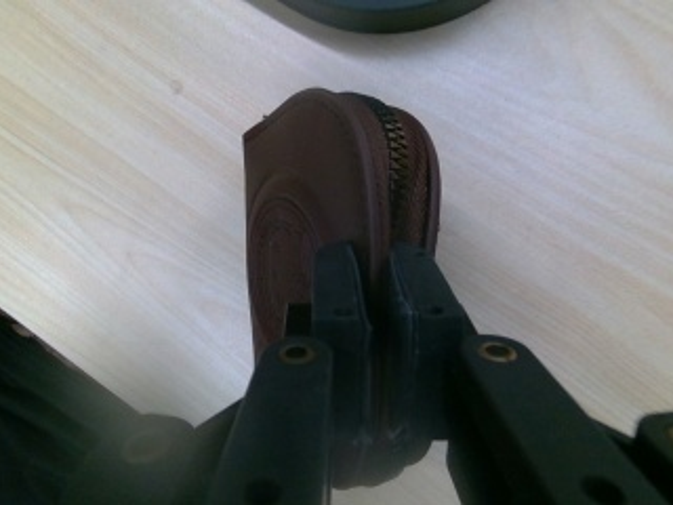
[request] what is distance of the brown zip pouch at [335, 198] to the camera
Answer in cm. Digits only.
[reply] 12.1
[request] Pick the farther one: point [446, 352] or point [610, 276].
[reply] point [610, 276]
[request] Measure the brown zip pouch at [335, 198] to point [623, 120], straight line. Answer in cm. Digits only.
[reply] 12.5
